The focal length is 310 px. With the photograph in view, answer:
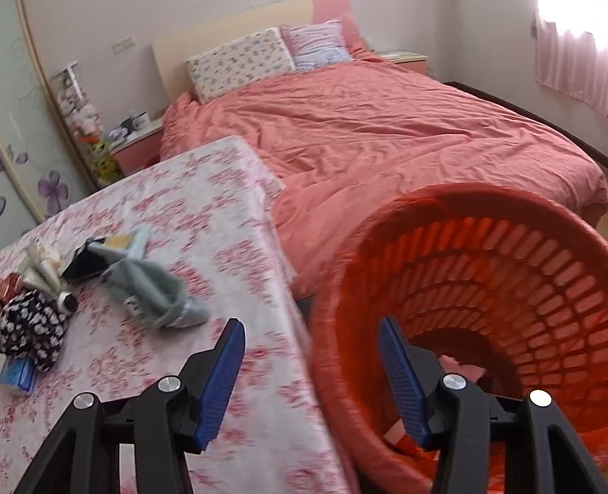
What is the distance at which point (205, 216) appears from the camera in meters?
0.300

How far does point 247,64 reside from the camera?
1722 mm

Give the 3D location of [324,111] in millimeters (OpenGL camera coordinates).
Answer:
(81, 566, -1197)

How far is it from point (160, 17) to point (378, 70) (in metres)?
1.560

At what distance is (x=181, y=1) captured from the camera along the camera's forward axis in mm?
1495

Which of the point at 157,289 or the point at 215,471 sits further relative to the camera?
the point at 157,289

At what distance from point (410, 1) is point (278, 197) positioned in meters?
2.548

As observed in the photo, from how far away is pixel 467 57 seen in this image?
85.31 inches

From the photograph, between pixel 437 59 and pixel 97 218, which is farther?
pixel 437 59

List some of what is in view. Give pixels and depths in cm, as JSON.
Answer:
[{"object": "orange basket", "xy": [562, 282], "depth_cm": 22.8}]

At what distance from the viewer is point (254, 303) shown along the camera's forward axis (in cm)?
20.9

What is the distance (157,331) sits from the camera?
0.205 m

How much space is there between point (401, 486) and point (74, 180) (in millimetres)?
2502

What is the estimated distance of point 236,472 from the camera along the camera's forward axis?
0.415ft

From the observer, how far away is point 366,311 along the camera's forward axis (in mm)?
264

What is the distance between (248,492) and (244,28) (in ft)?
7.612

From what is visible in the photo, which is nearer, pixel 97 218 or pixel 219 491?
pixel 219 491

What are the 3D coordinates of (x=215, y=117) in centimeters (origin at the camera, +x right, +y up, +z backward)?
(-45.5, 65.7, -142.0)
